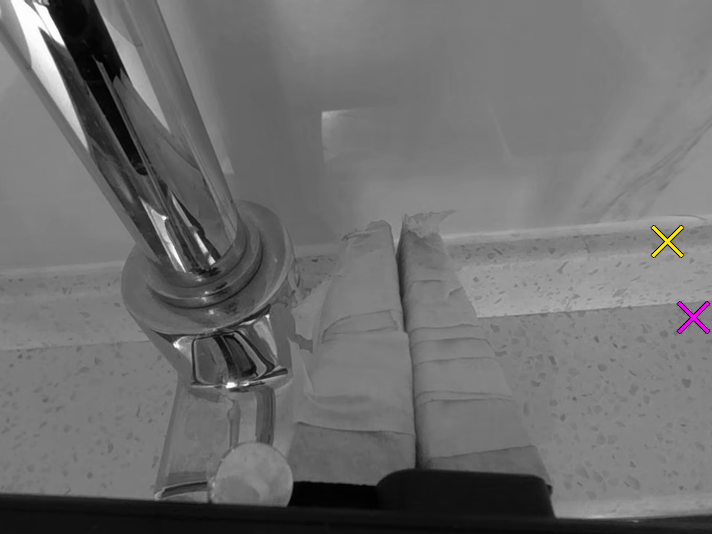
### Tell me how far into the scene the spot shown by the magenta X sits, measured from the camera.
Approximately 22.5 cm.

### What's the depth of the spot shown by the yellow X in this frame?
Approximately 20.5 cm.

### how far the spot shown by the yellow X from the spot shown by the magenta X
Approximately 4.7 cm.

